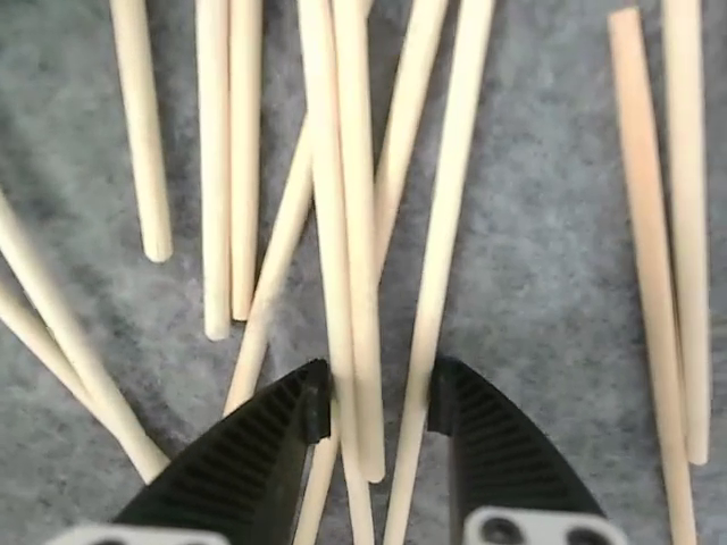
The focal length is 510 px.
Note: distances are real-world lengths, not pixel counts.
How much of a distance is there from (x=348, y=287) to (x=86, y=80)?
67mm

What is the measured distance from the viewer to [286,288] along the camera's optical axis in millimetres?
119

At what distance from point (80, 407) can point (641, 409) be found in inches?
5.72

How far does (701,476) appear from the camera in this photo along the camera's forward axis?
0.14 metres

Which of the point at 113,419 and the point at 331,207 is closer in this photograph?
the point at 331,207

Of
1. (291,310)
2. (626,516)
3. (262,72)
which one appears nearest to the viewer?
(262,72)

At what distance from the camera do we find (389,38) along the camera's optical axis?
0.10 m

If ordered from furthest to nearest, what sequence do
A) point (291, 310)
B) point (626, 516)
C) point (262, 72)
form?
point (626, 516)
point (291, 310)
point (262, 72)

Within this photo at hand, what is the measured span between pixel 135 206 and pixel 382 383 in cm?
7.1

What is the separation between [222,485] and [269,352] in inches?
1.72

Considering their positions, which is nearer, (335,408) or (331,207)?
(331,207)

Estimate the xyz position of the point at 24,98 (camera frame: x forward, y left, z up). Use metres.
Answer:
(0.104, 0.071, 0.036)

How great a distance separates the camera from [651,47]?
98 mm

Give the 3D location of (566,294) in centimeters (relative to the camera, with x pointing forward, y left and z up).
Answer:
(11.9, -4.4, -0.5)

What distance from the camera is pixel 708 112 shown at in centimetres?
10.3

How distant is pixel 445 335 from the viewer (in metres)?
0.12

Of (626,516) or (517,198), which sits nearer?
(517,198)

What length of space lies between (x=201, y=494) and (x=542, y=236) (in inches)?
3.31

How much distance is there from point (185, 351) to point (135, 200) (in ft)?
0.13

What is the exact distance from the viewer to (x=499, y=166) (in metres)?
0.11

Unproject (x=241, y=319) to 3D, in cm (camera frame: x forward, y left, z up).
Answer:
(11.8, 3.1, -1.1)

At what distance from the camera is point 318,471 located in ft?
0.45

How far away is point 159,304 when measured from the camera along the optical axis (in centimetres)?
12.2
